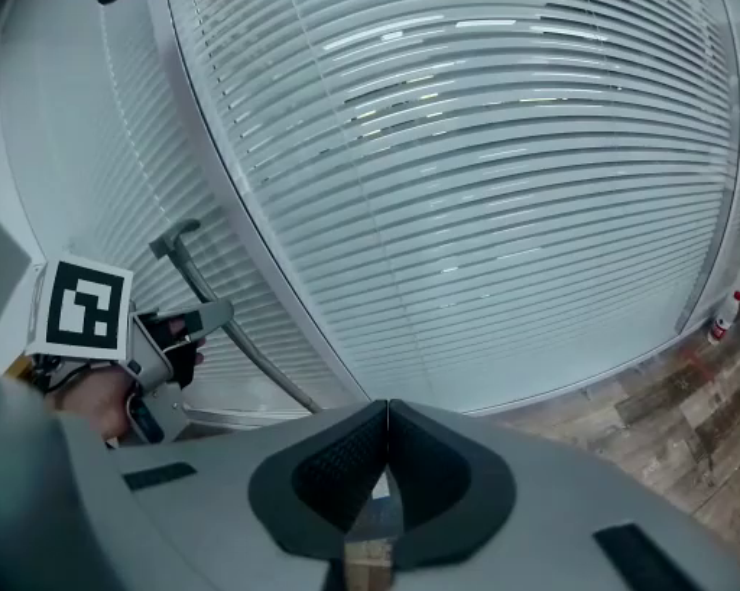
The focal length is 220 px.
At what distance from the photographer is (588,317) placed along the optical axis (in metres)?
0.334

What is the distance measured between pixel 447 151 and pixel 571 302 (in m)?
0.367

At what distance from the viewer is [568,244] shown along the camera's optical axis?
0.268 metres

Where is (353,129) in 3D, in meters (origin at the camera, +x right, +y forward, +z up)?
(-0.025, 0.236, 0.208)

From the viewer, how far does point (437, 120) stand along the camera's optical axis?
0.217 m

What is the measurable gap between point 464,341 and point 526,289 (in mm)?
157

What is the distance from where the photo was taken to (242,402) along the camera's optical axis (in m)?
0.683

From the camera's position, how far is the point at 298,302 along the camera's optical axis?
1.292ft

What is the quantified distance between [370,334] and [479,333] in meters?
0.213

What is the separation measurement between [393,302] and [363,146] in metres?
0.242

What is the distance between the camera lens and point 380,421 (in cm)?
9.5

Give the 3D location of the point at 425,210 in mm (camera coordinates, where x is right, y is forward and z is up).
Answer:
(75, 282, 118)

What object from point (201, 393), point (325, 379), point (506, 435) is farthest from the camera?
point (201, 393)

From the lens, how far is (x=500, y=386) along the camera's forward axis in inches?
19.10

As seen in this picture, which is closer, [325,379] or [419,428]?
[419,428]

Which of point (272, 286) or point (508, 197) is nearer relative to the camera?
point (508, 197)

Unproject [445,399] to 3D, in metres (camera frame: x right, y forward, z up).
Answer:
(0.203, 0.535, -0.285)

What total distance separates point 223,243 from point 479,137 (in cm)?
42.6

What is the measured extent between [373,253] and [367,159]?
0.434ft

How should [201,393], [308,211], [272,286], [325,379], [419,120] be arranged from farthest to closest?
[201,393], [325,379], [272,286], [308,211], [419,120]

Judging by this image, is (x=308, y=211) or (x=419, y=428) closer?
(x=419, y=428)

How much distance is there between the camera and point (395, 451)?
3.63 inches

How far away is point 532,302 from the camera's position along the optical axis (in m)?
0.336
